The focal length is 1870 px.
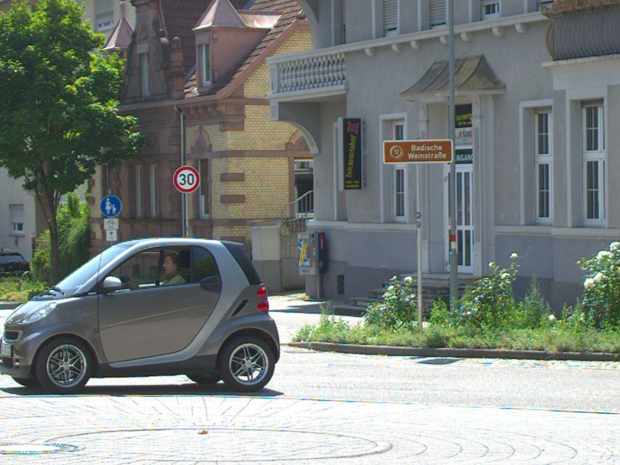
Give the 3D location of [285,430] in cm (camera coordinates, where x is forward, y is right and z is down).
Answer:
(1445, -19, 152)

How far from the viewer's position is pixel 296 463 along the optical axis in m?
11.9

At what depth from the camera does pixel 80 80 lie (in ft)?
176

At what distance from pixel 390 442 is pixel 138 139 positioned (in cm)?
4152

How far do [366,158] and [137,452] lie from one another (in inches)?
1135

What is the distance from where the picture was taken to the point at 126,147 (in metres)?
60.2

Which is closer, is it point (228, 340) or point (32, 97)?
point (228, 340)

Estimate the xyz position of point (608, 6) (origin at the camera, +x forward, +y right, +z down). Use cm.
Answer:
(3198, 508, -383)

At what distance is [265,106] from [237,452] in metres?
39.9

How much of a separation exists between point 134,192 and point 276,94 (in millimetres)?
4776

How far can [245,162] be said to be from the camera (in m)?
51.8

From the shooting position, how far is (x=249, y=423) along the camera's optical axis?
49.1 feet

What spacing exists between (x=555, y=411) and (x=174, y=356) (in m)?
3.87

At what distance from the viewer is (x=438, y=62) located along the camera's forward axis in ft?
128

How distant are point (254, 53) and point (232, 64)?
791 mm

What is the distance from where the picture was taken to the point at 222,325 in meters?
18.7

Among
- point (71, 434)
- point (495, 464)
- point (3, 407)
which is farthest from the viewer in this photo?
point (3, 407)

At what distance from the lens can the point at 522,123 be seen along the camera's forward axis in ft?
119

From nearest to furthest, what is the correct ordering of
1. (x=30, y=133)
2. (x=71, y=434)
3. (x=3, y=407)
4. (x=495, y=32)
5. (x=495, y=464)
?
(x=495, y=464) < (x=71, y=434) < (x=3, y=407) < (x=495, y=32) < (x=30, y=133)

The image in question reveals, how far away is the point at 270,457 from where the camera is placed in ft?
40.2

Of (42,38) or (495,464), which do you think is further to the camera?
(42,38)

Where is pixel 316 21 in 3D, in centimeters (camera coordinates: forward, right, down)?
(5250, 16, -588)
